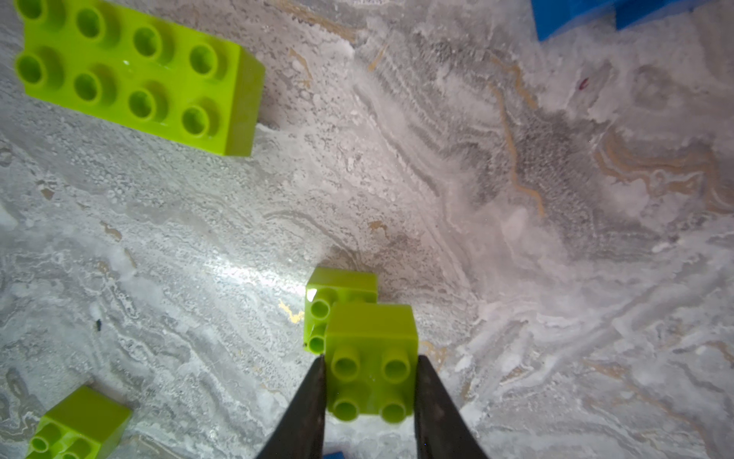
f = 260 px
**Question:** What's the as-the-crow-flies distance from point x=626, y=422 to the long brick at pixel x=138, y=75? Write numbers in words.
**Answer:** Two hundred seventy-four millimetres

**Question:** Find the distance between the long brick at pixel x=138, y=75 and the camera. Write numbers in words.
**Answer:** Seventy-eight millimetres

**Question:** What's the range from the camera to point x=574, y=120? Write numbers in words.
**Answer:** One hundred fifteen millimetres

